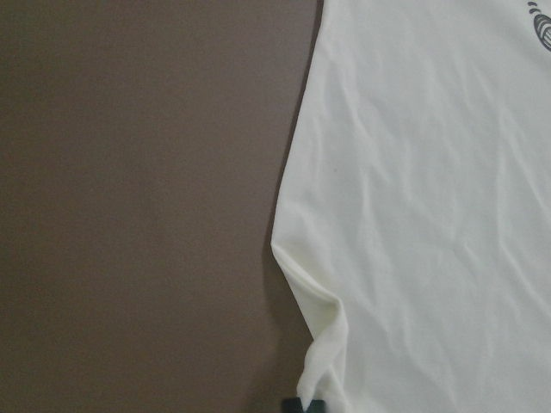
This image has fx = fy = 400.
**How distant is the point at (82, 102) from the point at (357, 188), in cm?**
I get 13.1 cm.

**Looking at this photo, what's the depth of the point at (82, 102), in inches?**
About 6.6 in from the camera.

